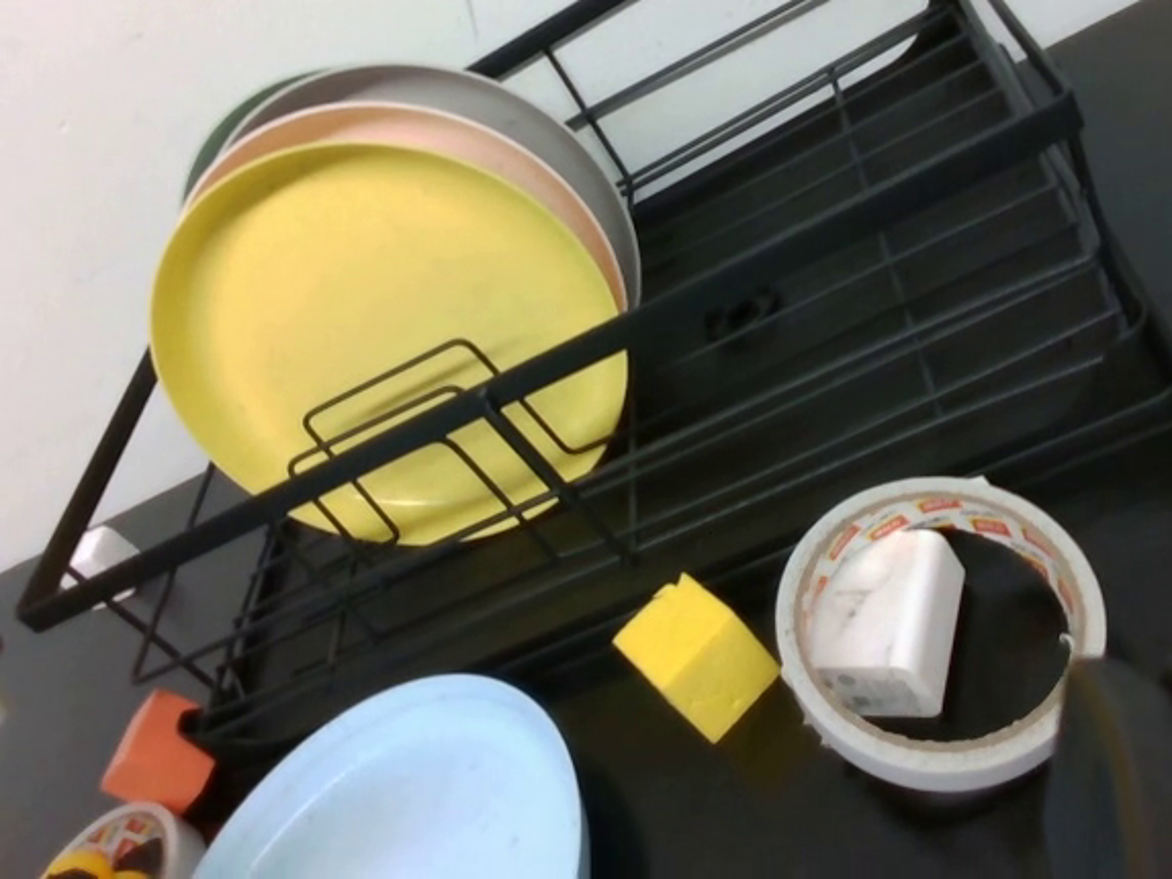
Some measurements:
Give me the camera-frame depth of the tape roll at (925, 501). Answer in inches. about 15.9 in
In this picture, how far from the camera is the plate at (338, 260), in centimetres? about 49.8 cm
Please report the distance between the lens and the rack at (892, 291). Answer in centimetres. about 54.2 cm
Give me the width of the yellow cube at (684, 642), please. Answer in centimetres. about 4.9 cm
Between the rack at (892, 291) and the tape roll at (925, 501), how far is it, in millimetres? about 162 mm
